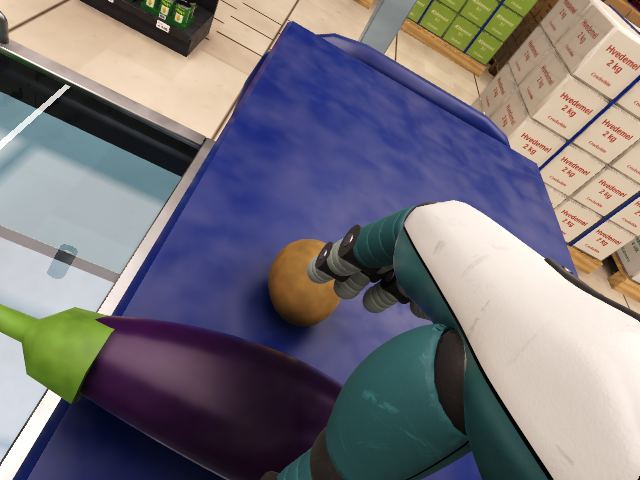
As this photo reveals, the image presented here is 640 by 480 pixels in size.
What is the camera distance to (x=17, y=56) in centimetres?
66.7

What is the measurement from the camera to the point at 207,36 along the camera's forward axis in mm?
2758

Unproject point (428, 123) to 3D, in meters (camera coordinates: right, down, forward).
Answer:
(0.151, -0.162, 0.622)

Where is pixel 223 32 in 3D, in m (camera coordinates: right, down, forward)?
(-0.624, -1.341, 2.882)

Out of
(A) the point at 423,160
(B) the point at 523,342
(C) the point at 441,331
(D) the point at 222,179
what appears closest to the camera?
(B) the point at 523,342

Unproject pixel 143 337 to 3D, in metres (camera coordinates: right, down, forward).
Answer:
(-0.078, 0.043, 0.198)

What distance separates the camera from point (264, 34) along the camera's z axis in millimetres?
3134

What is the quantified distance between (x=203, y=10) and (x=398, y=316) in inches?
110.05

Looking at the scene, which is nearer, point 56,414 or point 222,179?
point 56,414

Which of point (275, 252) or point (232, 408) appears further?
point (275, 252)

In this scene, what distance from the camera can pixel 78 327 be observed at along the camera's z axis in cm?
19.1

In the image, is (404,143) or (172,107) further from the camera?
(172,107)

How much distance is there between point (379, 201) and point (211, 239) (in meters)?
0.191

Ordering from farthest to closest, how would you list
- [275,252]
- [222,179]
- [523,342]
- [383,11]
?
[383,11] > [222,179] > [275,252] > [523,342]

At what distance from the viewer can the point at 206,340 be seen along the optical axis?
0.207 metres

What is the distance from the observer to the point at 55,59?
201.6 centimetres

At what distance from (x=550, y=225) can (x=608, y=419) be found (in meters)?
0.599

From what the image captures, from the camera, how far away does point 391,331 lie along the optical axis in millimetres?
344

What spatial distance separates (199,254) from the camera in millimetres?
306

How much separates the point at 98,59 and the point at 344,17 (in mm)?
2615

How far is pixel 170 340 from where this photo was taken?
200 mm

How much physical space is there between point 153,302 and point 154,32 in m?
2.591

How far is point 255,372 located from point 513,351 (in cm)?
14.4
